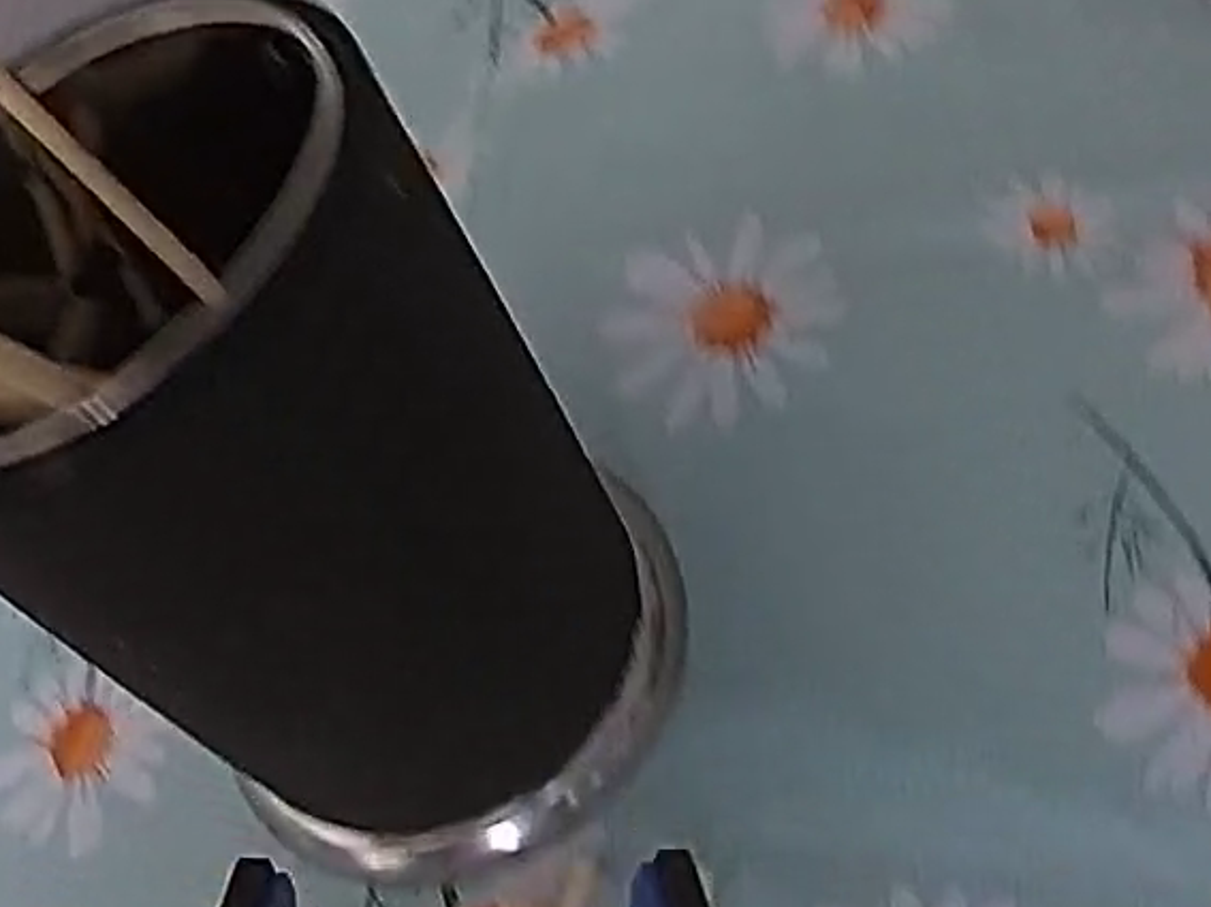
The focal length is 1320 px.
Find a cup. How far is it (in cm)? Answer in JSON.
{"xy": [297, 485], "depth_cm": 19.0}
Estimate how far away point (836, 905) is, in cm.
25.5
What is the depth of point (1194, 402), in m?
0.273
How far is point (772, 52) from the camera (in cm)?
38.1
